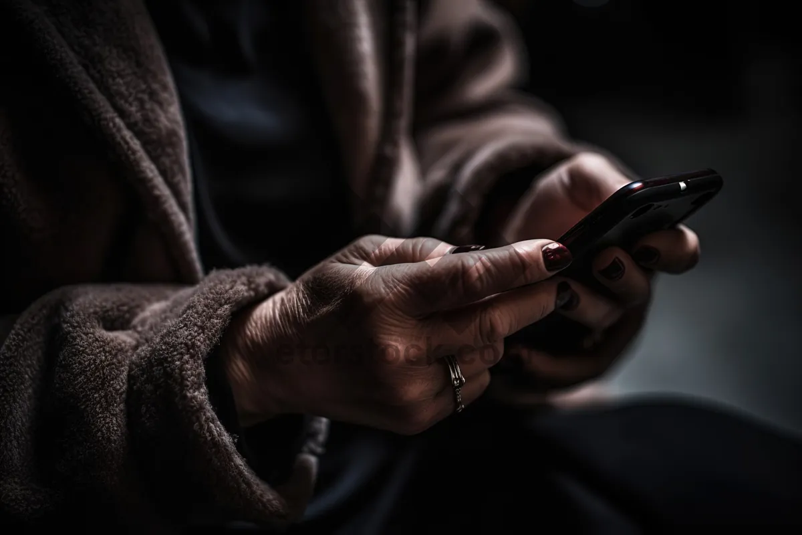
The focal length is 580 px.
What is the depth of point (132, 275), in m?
0.277
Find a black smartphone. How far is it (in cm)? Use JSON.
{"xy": [621, 233], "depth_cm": 23.9}
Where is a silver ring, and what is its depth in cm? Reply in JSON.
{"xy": [456, 381], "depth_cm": 22.6}
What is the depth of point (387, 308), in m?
0.204
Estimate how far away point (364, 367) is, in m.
0.214
